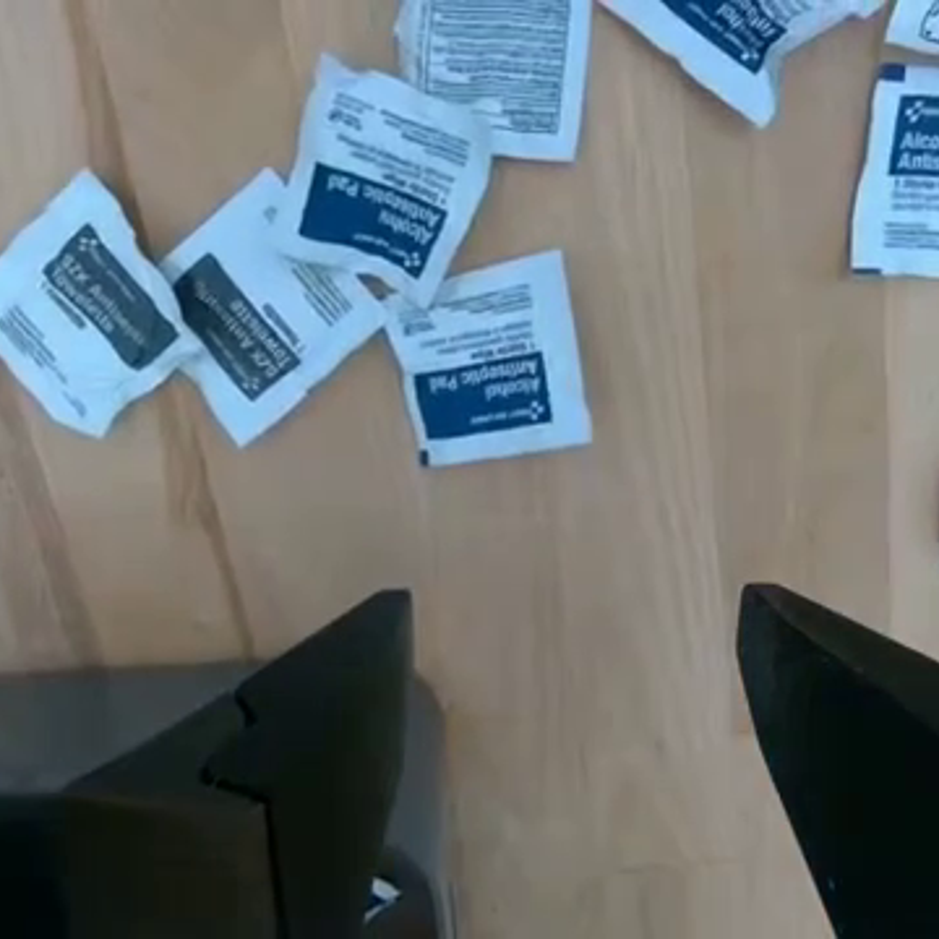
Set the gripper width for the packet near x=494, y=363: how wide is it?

around 4.6 centimeters

